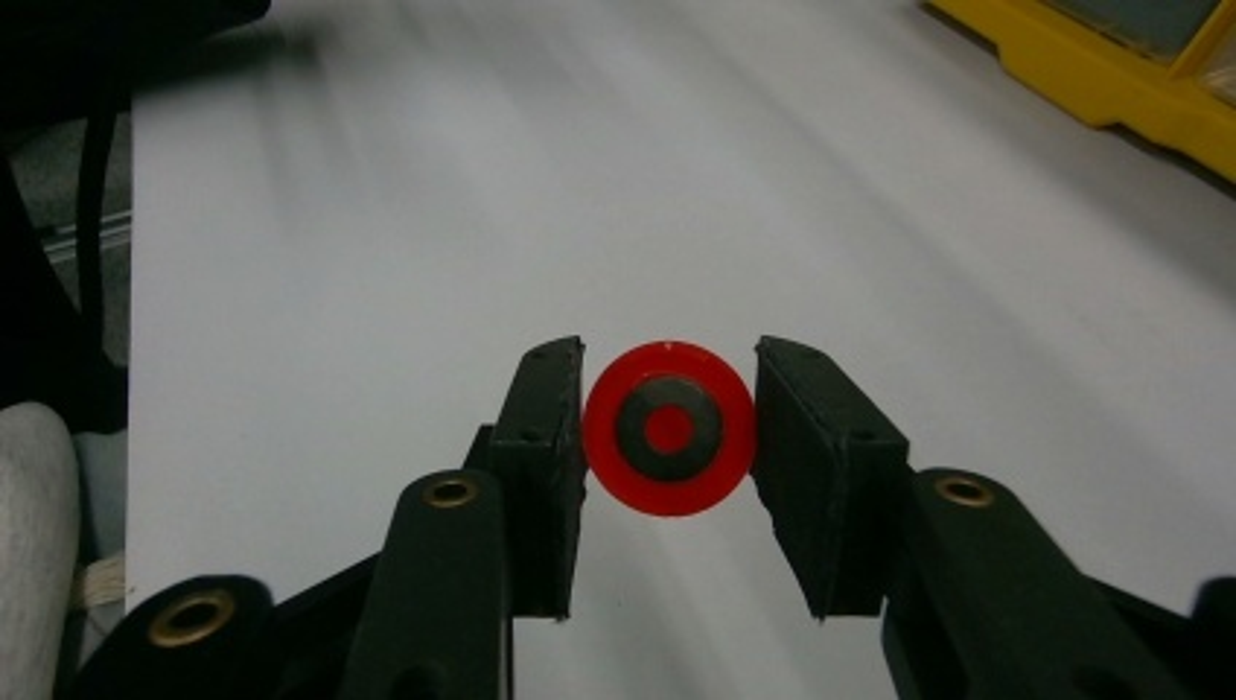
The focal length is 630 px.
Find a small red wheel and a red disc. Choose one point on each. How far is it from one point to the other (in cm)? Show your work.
Small red wheel: at (671, 412), depth ≈ 9.0 cm
Red disc: at (666, 357), depth ≈ 9.2 cm
Gap across the image ≈ 0.8 cm
Depth gap = 9.2 − 9.0 = 0.2 cm
Total distance = √(gap across the image² + depth gap²) = √(0.8² + 0.2²) = 0.8 cm
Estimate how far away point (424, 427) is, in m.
0.181
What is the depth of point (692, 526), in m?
0.162
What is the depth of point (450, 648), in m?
0.049
